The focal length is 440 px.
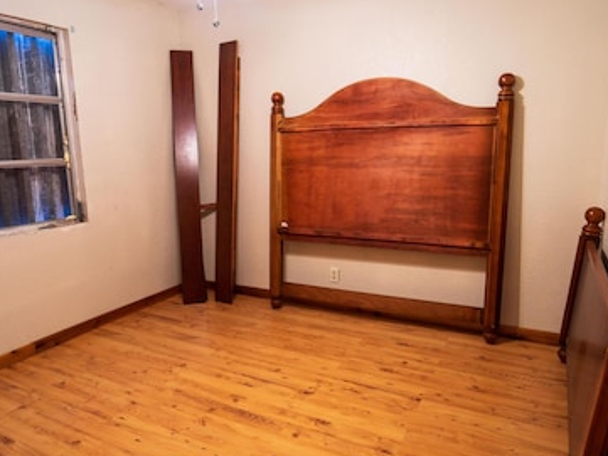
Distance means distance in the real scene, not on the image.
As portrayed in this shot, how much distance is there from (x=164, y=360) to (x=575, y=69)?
9.63 feet

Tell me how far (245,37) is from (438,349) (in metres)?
2.67

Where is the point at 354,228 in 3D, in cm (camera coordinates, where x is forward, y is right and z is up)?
(314, 36, 0)

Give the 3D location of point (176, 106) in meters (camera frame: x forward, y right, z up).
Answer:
(3.56, -1.03, 0.97)

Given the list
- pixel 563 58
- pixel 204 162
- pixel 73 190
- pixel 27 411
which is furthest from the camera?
pixel 204 162

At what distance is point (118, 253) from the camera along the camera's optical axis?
332 cm

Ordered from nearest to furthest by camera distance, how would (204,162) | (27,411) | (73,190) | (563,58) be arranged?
(27,411)
(563,58)
(73,190)
(204,162)

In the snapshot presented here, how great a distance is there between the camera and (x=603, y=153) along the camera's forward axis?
2.51 m

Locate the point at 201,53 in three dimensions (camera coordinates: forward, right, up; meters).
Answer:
(3.66, -0.84, 1.44)

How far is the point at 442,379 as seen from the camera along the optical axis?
2407 mm

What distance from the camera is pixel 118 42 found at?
10.5ft

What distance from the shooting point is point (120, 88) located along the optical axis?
3235mm

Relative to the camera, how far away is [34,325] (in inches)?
109

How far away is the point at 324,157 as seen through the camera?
3179 mm

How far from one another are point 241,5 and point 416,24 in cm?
138

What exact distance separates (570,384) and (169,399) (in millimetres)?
1916

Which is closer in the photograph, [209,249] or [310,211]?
[310,211]

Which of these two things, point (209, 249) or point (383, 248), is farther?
point (209, 249)

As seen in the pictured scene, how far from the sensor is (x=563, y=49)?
2.55 meters

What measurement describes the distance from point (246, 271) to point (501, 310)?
2.00 meters

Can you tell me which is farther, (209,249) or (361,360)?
(209,249)

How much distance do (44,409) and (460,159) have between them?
8.81 ft

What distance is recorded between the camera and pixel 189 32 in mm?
3688
